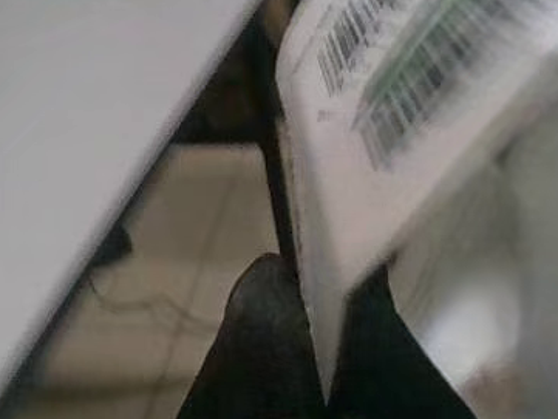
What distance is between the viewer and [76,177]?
1.280 ft

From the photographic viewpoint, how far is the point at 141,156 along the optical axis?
0.401m

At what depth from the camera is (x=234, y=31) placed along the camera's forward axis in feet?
1.819

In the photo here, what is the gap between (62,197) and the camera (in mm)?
374

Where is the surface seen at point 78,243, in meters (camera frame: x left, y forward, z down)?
(0.109, 0.335, 0.019)

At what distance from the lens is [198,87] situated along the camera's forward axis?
1.540 ft

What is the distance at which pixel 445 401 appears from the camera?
64 millimetres

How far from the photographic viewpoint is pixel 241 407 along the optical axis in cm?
6.1

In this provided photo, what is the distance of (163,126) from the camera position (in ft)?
1.409

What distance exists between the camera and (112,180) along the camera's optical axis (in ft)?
1.256

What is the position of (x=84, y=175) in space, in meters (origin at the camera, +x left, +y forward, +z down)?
(0.122, 0.391, -0.021)
